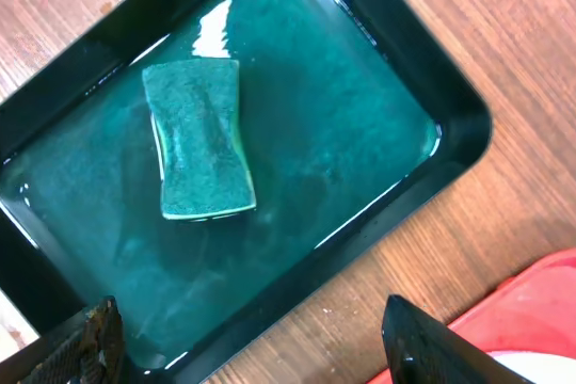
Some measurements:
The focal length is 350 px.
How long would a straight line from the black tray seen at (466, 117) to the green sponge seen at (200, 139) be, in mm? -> Looks like 158 millimeters.
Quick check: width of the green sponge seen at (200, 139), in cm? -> Roughly 4.9 centimeters.
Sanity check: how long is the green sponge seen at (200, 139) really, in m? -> Around 0.091 meters long.
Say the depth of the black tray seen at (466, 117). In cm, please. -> It's roughly 20.4 centimeters from the lens.
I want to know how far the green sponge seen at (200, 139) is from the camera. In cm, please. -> Its depth is about 19.8 centimeters.
